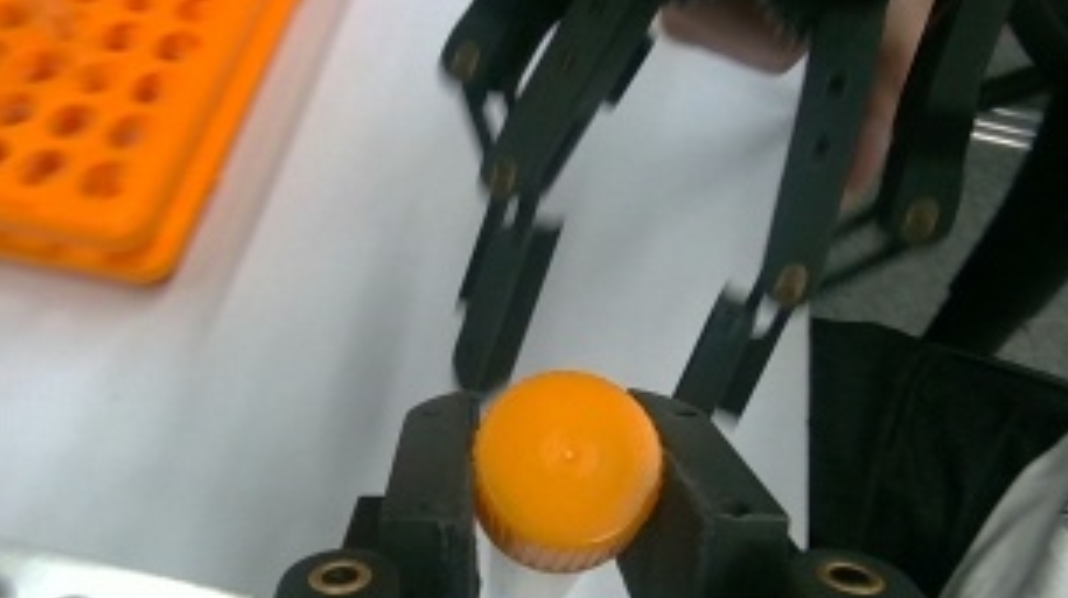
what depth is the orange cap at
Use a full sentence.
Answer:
The depth of the orange cap is 8.6 cm.
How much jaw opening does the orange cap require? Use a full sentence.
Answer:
To fit around the orange cap, the fingers should spread 2.2 cm.
